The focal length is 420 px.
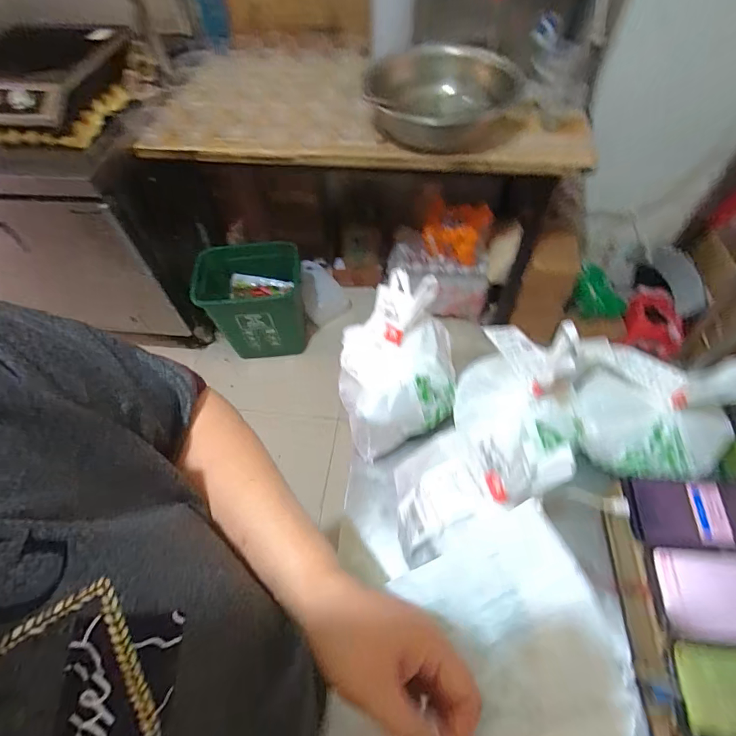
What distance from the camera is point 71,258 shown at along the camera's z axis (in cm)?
126.7

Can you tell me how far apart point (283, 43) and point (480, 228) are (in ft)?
2.625

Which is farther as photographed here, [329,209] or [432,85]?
[329,209]

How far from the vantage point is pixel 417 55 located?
1102 millimetres

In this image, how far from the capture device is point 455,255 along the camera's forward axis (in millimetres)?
1445

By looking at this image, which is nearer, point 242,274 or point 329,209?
point 242,274

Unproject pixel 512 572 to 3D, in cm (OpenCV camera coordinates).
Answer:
(12.8, 18.2, 37.8)

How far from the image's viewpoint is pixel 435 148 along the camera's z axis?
3.269ft

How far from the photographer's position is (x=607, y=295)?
4.536 feet

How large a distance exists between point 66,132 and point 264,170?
662 millimetres

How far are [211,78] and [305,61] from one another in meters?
0.282

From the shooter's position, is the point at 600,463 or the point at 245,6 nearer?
the point at 600,463

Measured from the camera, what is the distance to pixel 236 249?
146.0cm

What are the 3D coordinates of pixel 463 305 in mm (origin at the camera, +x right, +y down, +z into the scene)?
(354, -231, 1577)

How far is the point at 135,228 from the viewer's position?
47.90 inches

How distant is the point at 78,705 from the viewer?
0.174 metres

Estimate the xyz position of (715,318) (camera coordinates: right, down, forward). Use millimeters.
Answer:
(1099, -158, 1341)

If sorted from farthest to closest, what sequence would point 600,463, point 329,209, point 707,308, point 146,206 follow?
point 329,209, point 707,308, point 146,206, point 600,463

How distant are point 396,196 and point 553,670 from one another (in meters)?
1.508

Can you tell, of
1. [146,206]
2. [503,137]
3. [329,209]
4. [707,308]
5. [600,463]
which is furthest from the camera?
[329,209]

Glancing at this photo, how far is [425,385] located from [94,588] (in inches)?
16.84

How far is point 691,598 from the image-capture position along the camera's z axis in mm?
413

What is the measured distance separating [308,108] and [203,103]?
0.320 meters
